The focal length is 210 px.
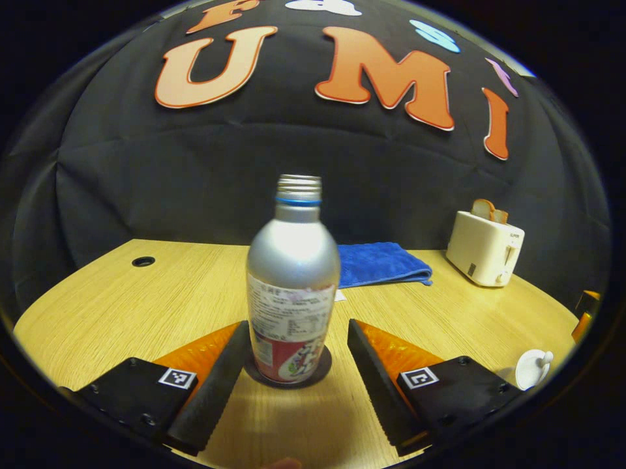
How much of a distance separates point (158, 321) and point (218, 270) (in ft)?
0.552

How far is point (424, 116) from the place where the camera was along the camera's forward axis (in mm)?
365

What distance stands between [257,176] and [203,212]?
0.153m

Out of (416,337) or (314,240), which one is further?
(416,337)

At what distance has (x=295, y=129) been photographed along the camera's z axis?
14.31 inches

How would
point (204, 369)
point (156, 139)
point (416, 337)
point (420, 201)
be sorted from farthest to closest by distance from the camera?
point (420, 201) → point (156, 139) → point (416, 337) → point (204, 369)

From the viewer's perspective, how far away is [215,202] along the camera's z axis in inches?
16.09

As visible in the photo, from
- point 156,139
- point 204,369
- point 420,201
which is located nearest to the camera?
point 204,369

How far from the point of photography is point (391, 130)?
1.257 ft

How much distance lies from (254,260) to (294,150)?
0.344m

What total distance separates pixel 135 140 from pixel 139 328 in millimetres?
448

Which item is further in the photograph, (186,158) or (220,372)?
(186,158)

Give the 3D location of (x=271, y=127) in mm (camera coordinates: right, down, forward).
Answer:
(-77, -240, 354)

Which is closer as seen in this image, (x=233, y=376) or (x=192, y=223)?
(x=233, y=376)

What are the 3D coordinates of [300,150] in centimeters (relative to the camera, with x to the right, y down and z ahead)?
(-2.3, -18.9, 38.5)

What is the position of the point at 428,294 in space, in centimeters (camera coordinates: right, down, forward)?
(21.7, 12.3, 33.1)

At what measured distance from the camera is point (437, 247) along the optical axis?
1.891ft

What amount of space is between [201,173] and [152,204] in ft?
0.505

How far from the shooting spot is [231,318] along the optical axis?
0.766 feet

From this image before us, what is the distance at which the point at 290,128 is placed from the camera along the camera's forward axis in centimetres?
36.0

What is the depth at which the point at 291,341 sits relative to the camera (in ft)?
0.372

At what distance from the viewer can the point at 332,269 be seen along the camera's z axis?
0.361 ft

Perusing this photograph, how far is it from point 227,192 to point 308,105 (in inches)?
10.41
